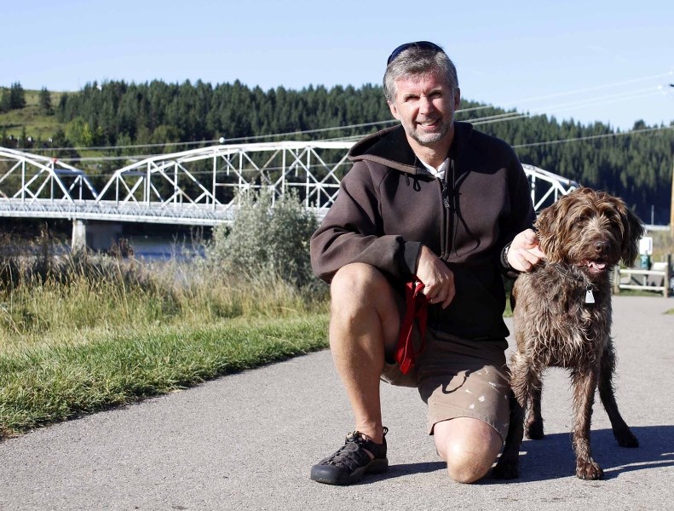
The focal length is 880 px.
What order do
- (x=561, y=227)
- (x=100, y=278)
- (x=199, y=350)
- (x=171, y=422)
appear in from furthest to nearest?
1. (x=100, y=278)
2. (x=199, y=350)
3. (x=171, y=422)
4. (x=561, y=227)

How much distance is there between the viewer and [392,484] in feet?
14.0

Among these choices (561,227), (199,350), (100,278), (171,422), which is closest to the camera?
(561,227)

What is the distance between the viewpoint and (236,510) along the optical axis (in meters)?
3.77

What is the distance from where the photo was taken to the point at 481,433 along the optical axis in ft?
13.9

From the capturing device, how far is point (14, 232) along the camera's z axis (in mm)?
15133

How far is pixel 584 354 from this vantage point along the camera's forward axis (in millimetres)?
4348

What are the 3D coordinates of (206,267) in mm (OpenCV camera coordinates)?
(-2539, 241, 17094)

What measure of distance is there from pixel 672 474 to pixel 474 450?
1073 millimetres

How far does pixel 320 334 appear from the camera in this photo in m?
9.62

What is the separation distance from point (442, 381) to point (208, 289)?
9122 millimetres

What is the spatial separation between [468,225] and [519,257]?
35 cm

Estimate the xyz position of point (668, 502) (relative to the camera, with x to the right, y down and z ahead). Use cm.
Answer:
(148, 111, 393)

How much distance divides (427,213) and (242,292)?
9.23 m

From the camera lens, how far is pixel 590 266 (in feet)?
13.6

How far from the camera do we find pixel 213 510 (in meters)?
3.76

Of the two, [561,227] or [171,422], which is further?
[171,422]

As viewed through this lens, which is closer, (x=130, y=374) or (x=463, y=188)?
(x=463, y=188)

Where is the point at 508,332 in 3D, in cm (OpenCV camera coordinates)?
(97, 44, 500)

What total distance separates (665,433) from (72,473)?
3.53 meters

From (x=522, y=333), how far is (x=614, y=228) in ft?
2.30

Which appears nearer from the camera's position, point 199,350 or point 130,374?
point 130,374

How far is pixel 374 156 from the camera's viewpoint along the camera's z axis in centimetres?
475
